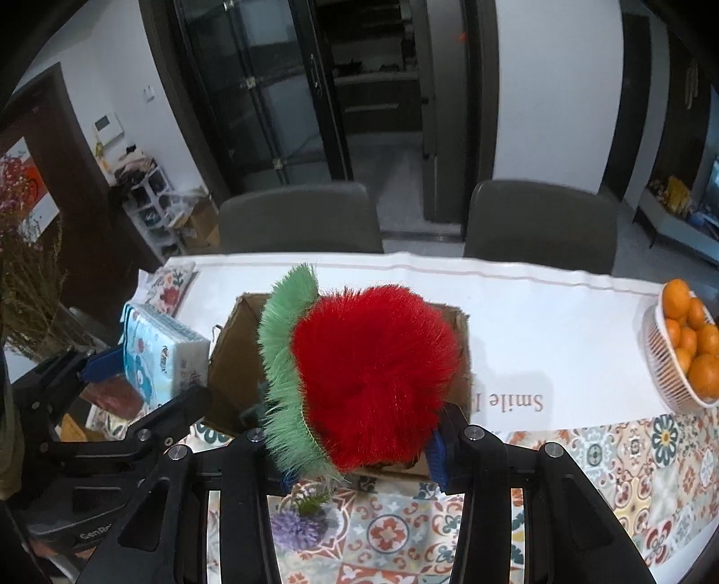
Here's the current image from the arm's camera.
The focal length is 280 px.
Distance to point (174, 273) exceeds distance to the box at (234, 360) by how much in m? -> Around 0.238 m.
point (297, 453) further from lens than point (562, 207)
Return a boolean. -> False
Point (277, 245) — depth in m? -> Around 0.564 m.
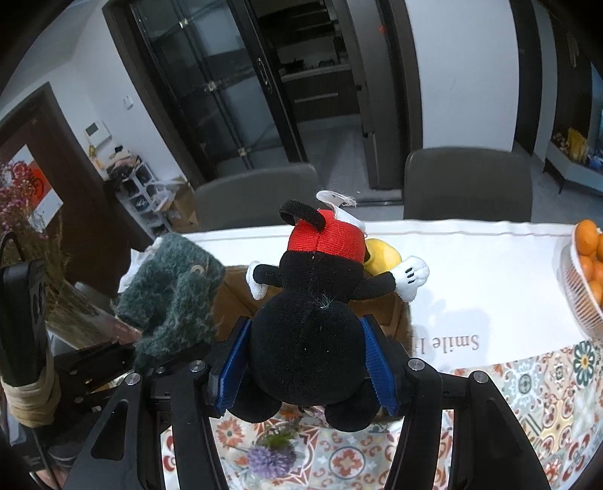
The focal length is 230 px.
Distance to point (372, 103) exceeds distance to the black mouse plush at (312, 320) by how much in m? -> Around 0.998 m.
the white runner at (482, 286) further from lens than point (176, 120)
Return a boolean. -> False
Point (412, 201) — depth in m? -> Around 0.456 m.
